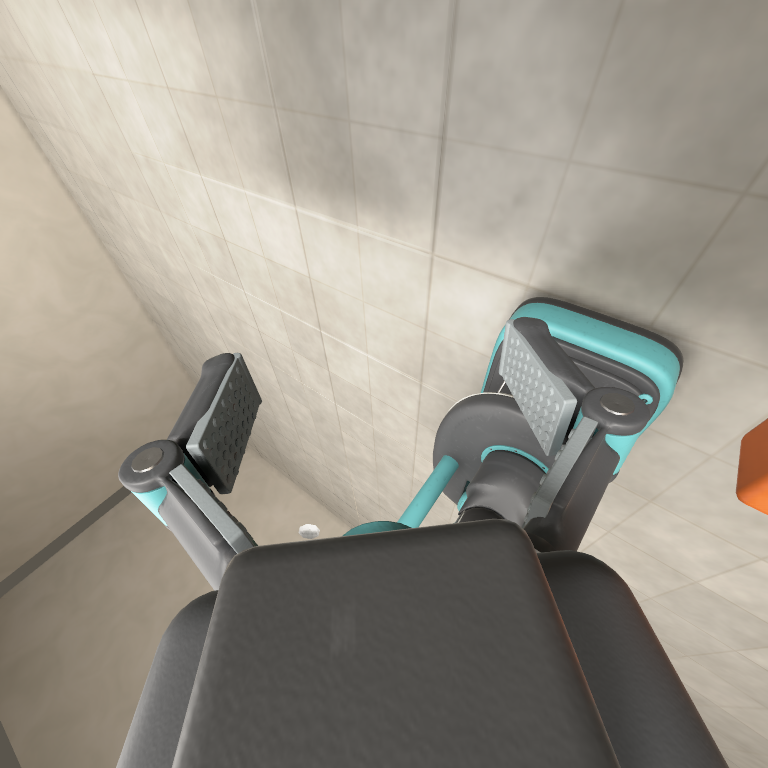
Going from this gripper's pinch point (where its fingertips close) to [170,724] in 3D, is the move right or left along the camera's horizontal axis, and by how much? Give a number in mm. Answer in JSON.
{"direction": "left", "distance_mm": 23}

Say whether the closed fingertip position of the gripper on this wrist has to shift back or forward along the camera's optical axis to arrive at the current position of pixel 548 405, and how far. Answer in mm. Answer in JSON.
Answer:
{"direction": "back", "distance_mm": 33}

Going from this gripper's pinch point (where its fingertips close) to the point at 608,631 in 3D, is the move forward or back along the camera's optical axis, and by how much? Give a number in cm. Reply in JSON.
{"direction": "back", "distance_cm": 9.1}

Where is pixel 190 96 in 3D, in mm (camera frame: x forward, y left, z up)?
(1293, 710, 1054)

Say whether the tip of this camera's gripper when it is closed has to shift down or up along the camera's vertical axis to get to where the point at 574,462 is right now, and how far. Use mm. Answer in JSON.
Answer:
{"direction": "down", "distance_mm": 27}

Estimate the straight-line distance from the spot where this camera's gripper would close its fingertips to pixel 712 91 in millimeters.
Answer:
821

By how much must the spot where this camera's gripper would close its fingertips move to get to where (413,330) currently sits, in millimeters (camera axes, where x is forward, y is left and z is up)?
(1217, -116, 196)

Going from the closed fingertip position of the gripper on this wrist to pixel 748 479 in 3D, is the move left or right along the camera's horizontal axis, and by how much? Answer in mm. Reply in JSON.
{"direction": "right", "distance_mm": 69}

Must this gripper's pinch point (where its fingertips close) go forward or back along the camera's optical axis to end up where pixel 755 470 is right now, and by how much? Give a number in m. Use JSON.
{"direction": "back", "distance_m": 0.072}

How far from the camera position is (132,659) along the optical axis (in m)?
3.479

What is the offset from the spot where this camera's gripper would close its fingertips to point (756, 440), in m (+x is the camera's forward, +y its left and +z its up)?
(-0.068, -0.075, -0.020)

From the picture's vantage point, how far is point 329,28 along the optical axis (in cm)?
85.5

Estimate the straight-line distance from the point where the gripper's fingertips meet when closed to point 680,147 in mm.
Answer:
827

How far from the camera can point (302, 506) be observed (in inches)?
175.38

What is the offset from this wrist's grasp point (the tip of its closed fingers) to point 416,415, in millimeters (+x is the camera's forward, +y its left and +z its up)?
(1592, -162, -163)

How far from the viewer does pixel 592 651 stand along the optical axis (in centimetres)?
4.3

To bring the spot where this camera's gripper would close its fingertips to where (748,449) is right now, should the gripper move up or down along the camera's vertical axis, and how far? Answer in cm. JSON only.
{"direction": "down", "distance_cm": 2.2}

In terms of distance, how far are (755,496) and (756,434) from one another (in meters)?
0.014
